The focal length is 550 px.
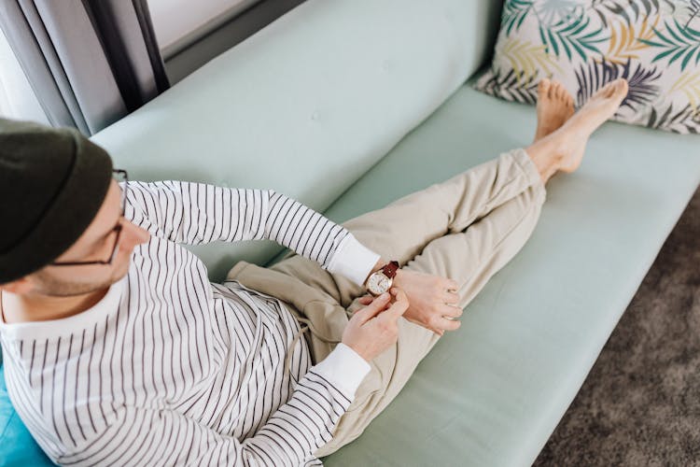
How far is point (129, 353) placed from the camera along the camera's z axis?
812 millimetres

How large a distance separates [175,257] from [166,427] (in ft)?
0.94

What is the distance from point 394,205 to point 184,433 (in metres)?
0.68

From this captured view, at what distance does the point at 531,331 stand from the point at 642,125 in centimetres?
75

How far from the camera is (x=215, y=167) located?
1.18 meters

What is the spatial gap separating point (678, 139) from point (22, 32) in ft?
5.16

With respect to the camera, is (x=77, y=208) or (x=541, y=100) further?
(x=541, y=100)

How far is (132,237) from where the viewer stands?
0.74 meters

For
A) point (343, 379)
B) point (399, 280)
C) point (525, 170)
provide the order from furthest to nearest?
point (525, 170) → point (399, 280) → point (343, 379)

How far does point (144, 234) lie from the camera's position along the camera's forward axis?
754 mm

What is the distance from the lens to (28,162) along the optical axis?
593 mm

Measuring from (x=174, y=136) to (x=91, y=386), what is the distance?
1.80 feet

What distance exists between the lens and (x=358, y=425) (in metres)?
1.05

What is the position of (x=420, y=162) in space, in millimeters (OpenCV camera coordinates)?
(201, -203, 1576)

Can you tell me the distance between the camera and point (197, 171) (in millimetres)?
1153

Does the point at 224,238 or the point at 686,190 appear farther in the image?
the point at 686,190

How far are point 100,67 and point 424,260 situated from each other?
77 centimetres

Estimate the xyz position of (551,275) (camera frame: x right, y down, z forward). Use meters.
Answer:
(0.46, 0.10, 1.28)

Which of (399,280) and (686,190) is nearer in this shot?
(399,280)

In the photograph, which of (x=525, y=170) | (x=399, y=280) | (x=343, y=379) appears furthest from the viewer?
(x=525, y=170)

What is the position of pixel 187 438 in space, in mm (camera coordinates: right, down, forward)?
(-242, 304, 822)

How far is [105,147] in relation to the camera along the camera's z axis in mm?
1070

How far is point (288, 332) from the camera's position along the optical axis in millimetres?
1081
